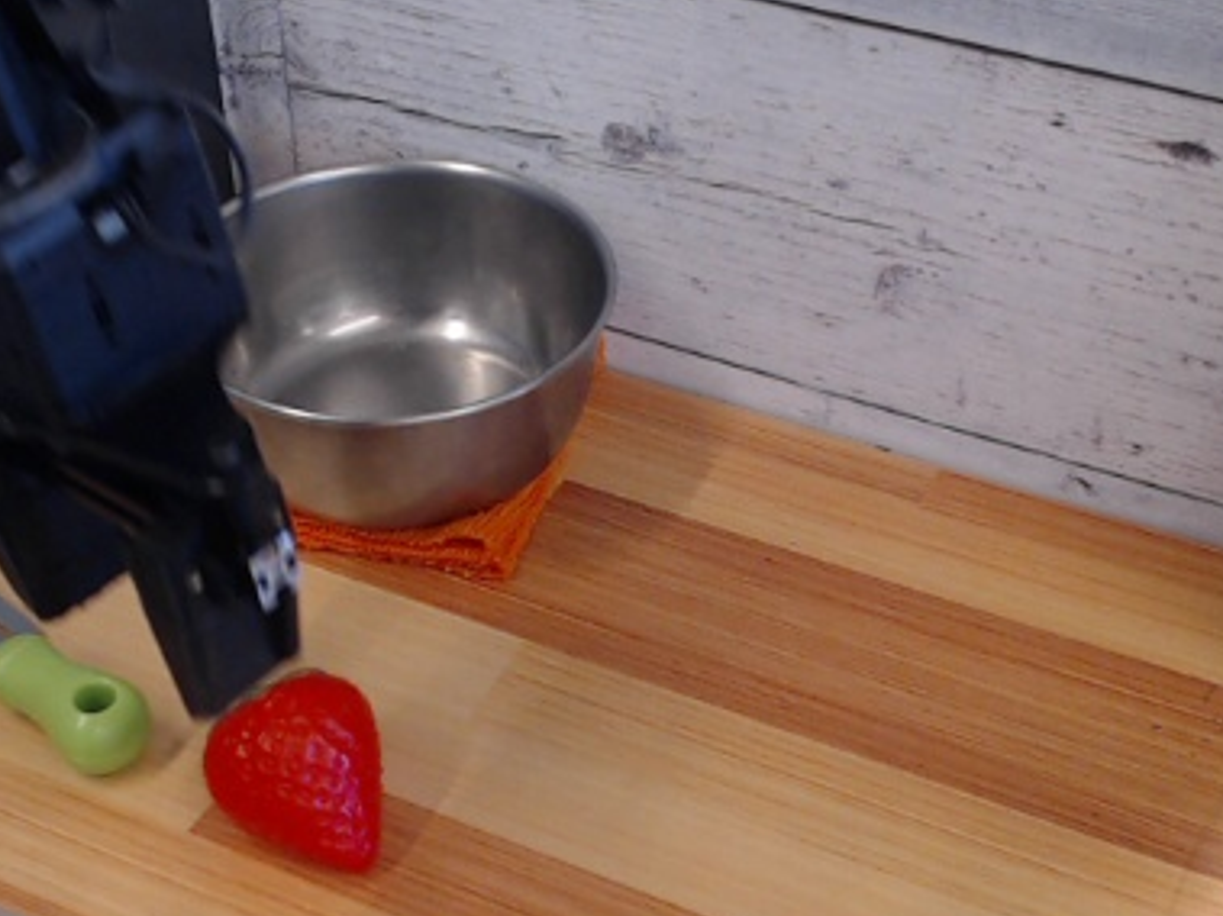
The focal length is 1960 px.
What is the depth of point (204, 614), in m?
0.355
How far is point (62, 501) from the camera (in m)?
0.406
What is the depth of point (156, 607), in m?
0.361
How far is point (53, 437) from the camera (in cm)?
35.2
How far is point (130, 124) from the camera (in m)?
0.336
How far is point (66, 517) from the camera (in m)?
0.408
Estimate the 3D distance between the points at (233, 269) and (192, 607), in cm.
6.4
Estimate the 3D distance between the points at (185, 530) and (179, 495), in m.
0.007
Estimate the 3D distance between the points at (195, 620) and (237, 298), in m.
0.062
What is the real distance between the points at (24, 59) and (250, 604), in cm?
10.7
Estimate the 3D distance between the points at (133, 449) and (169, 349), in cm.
2.7
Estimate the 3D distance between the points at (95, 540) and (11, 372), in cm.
7.3
